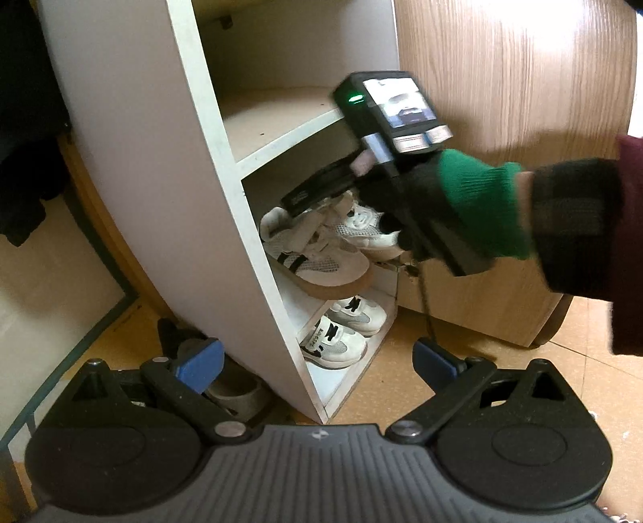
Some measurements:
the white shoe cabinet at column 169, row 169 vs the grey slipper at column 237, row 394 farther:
The grey slipper.
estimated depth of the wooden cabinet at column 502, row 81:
9.2 inches.
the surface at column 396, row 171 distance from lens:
8.2 inches.
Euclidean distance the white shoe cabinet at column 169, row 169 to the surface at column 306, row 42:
11.0 inches.
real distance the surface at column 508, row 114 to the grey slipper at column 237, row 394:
22.3 inches.
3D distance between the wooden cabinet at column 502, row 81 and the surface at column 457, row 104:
2.5 inches.
